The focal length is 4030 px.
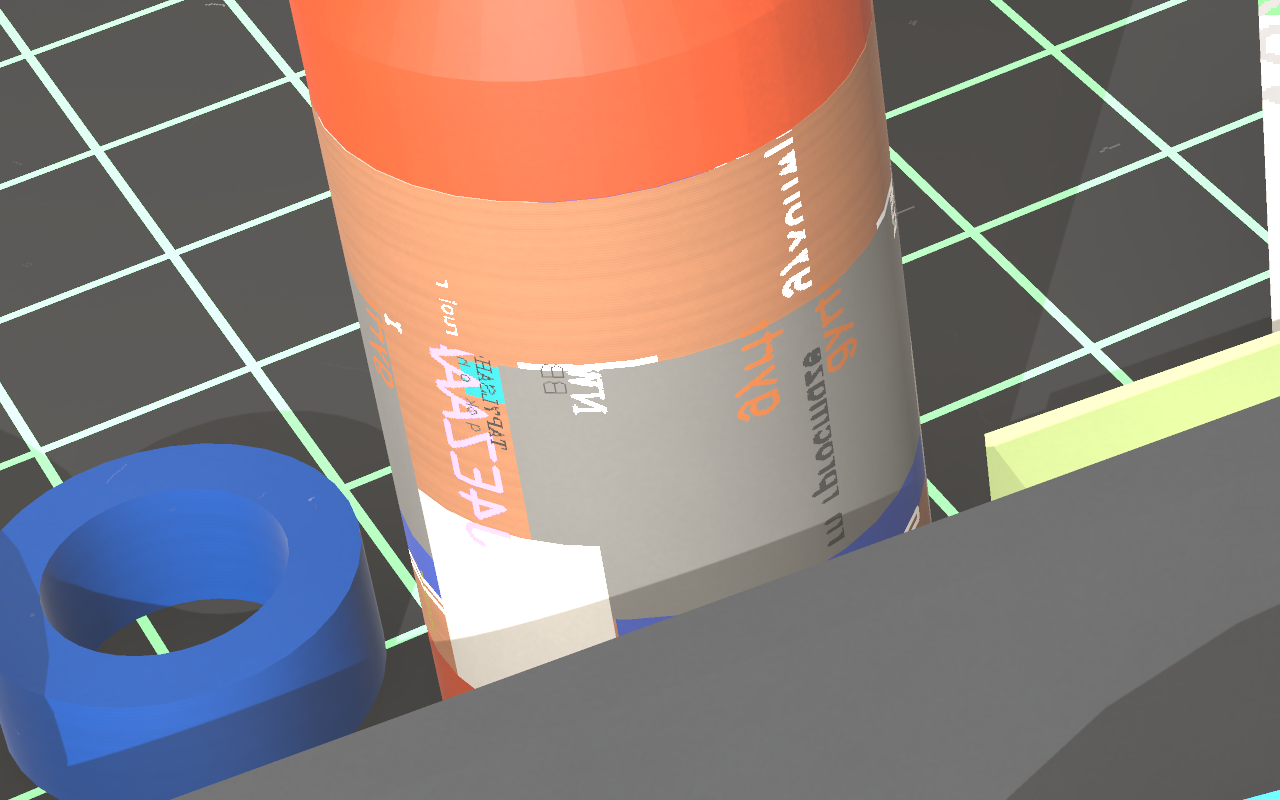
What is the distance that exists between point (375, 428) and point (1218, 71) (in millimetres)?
139

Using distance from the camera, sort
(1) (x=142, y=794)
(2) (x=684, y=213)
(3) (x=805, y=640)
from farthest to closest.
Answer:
(1) (x=142, y=794) > (2) (x=684, y=213) > (3) (x=805, y=640)

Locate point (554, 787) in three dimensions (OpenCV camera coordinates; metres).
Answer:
(-0.008, 0.038, 0.398)

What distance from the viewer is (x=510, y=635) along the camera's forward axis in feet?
1.563

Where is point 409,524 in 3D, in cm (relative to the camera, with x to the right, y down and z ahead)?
(-2.8, 1.5, 48.4)

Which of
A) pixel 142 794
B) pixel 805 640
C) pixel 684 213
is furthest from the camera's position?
pixel 142 794

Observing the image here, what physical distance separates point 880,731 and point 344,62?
93mm

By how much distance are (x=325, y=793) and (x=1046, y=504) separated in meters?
0.079

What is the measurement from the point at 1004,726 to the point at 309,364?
180mm

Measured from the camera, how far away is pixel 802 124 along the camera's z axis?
17.19 inches

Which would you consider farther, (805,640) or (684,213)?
(684,213)

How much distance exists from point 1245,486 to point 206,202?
23.6cm

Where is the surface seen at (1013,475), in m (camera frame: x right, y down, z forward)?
(0.046, 0.009, 0.496)

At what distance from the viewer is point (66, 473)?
1.832ft

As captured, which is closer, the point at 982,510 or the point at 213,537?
the point at 982,510

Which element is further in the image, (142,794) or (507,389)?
(142,794)

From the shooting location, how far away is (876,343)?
464 mm

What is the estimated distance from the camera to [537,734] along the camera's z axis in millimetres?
393

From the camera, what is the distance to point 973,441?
538 millimetres

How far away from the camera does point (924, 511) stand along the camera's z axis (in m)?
0.492

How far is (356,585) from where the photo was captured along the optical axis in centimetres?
50.4

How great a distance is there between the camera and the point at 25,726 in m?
0.501

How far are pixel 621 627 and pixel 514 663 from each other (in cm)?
1.7
